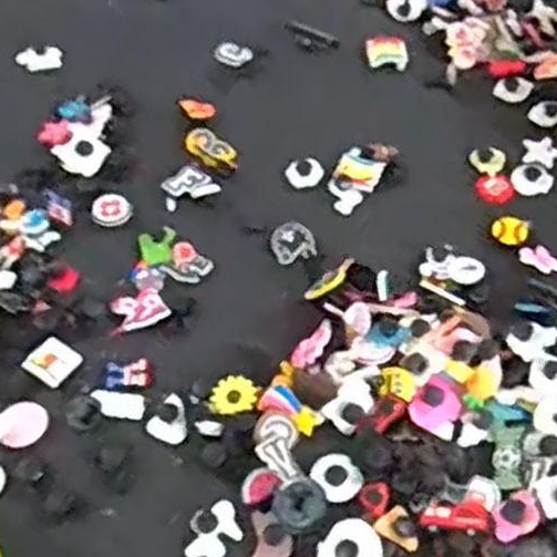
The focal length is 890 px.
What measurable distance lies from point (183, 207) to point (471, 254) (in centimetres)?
18.9

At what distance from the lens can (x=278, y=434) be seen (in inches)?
18.21

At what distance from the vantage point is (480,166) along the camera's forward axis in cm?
59.4

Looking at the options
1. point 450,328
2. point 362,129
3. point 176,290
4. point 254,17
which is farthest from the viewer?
point 254,17

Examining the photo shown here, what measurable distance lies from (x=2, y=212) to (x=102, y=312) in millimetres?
110

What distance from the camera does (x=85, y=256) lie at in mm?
562

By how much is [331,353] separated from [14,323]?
0.625ft

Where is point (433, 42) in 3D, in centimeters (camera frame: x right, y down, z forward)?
(11.9, -17.9, 68.0)

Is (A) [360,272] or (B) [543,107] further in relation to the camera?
(B) [543,107]

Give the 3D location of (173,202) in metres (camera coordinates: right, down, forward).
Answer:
(-0.068, -0.050, 0.590)

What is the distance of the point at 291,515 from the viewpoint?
17.16 inches

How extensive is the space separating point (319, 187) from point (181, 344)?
0.151 metres

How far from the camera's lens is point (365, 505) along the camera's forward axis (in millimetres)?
437

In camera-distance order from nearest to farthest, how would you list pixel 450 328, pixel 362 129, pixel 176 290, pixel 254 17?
pixel 450 328
pixel 176 290
pixel 362 129
pixel 254 17

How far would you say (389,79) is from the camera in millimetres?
658

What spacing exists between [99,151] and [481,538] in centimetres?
36.1

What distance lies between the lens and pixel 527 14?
67.5cm

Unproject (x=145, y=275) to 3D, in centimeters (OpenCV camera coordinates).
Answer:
(-8.1, -0.2, 54.9)

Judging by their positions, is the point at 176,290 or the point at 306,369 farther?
the point at 176,290

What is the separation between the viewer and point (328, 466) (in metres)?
0.455

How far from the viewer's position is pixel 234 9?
747 mm

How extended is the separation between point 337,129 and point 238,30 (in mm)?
152

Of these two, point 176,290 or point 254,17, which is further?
point 254,17
